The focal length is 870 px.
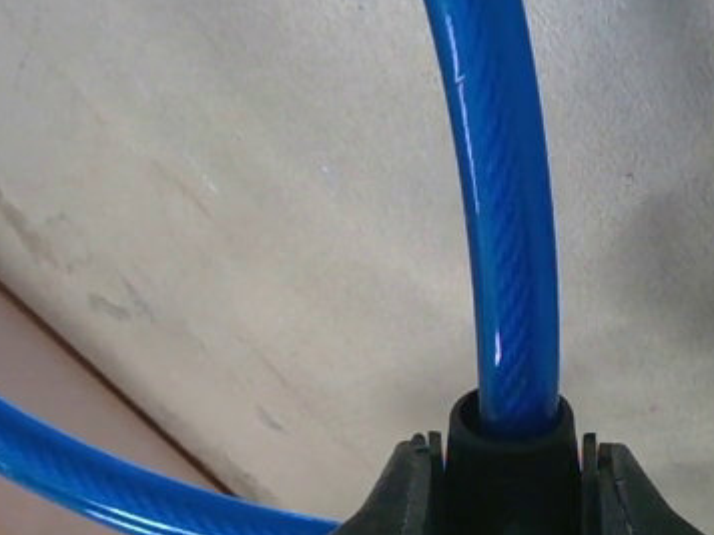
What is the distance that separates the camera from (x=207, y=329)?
13.71 inches

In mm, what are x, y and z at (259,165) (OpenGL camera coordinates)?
(-23, 26, -232)

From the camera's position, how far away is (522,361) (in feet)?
0.392

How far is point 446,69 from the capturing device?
10.7cm

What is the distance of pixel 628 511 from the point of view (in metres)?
0.099

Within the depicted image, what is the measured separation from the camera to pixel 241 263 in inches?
11.08

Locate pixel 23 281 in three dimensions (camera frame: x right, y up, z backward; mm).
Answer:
(-166, -8, -487)

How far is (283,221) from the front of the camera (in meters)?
0.244

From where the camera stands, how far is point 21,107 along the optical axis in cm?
31.4

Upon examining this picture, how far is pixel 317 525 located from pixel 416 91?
8.3 cm

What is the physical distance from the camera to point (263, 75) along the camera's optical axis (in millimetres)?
202

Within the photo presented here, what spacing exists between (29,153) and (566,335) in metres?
0.227

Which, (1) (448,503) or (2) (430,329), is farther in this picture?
(2) (430,329)

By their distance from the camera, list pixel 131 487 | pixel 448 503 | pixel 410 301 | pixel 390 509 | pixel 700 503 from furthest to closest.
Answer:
pixel 410 301
pixel 700 503
pixel 131 487
pixel 448 503
pixel 390 509

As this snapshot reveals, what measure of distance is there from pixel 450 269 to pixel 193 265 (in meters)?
0.131

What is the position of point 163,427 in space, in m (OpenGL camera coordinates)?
(-0.105, -0.091, -0.517)

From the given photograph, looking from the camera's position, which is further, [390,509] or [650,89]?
[650,89]

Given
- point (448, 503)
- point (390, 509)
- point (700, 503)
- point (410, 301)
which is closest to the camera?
point (390, 509)

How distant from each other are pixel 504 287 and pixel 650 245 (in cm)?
5.0

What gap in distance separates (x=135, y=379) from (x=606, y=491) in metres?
0.396

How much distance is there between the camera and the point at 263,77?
20.2 centimetres

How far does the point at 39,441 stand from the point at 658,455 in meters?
0.131

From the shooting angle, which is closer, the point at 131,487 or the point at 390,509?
the point at 390,509
